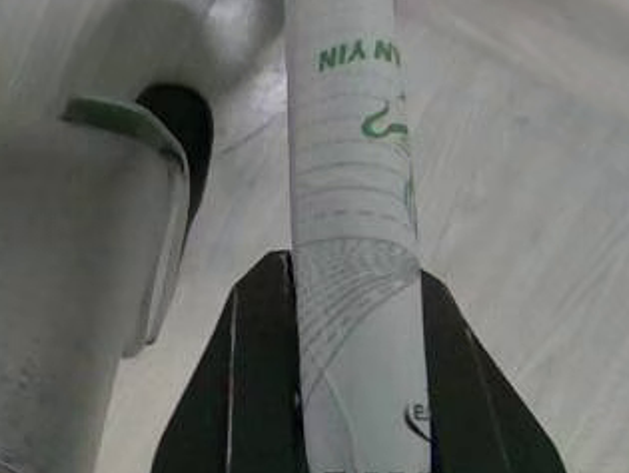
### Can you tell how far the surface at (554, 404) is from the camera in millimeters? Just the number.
735

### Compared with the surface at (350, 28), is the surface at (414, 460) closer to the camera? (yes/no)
Yes

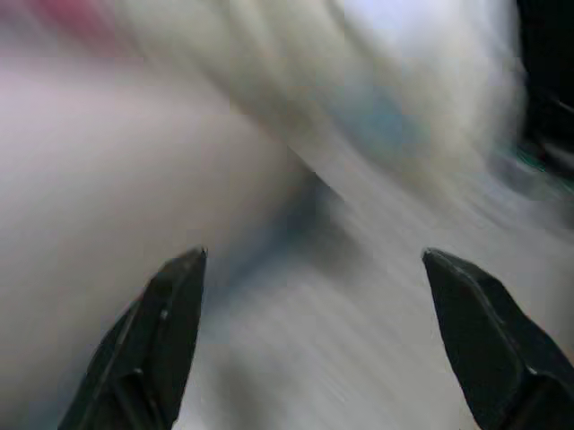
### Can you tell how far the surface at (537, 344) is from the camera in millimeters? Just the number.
70

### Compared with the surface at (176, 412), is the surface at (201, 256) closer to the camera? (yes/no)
No

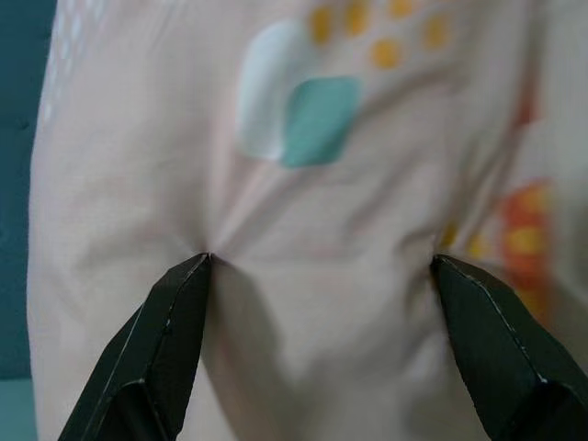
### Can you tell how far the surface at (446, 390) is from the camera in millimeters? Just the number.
97

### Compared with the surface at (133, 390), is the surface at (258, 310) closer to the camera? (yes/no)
No

